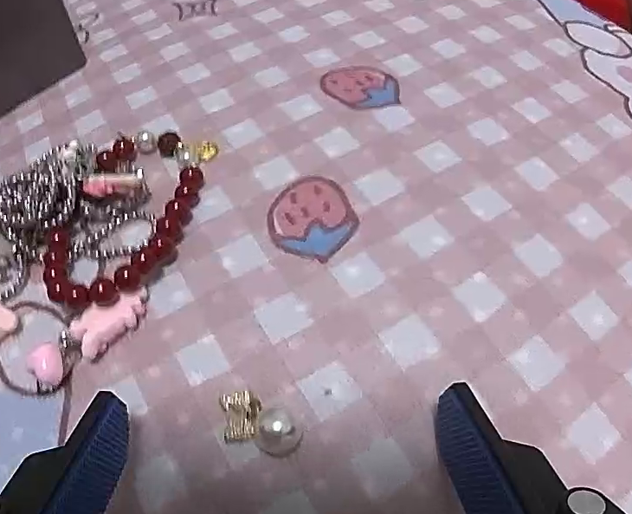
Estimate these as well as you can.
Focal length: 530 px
Query: How far apart are the spot at (x=301, y=218) and the spot at (x=541, y=51) in real space, point to point? Use a full sentence.
Result: The actual distance between the spot at (x=301, y=218) and the spot at (x=541, y=51) is close to 0.140 m.
Query: the depth at the spot at (x=430, y=347)? Use a full sentence.
Result: From the viewpoint of this photo, the spot at (x=430, y=347) is 0.135 m away.
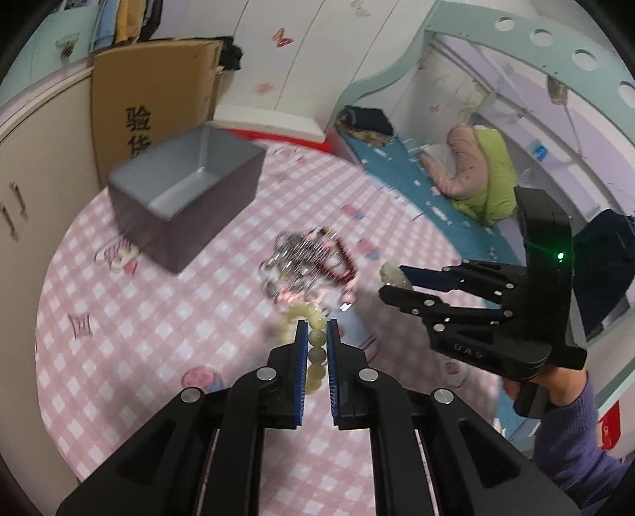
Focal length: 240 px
Query: How far apart are the spot at (x=482, y=294) and the spot at (x=443, y=208) in real space, point to point? Use a full sentence.
Result: The actual distance between the spot at (x=482, y=294) and the spot at (x=443, y=208) is close to 1.225 m.
Query: the depth at the spot at (x=422, y=341)? Use a full sentence.
Result: From the viewpoint of this photo, the spot at (x=422, y=341) is 0.242 m away.
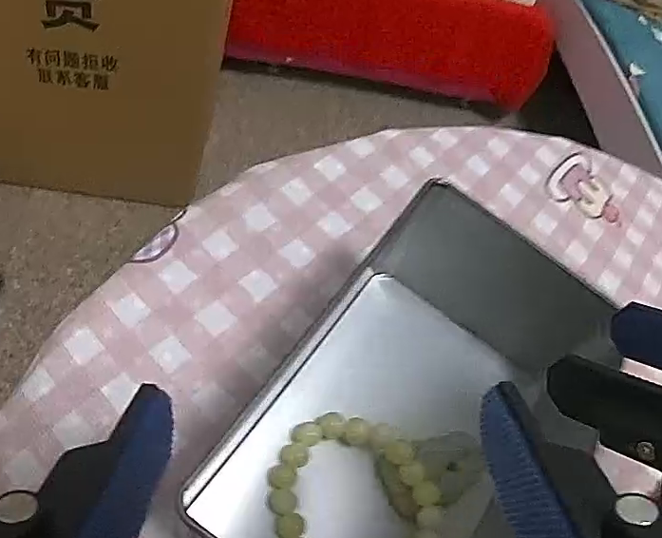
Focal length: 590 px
Query: How far apart are the spot at (x=182, y=163) and the spot at (x=27, y=398) in real space, point to point? Use a full sentence.
Result: The actual distance between the spot at (x=182, y=163) and the spot at (x=27, y=398) is close to 0.872 m.
Query: the depth at the spot at (x=292, y=109)? Use a full sentence.
Result: From the viewpoint of this photo, the spot at (x=292, y=109) is 1.317 m away.
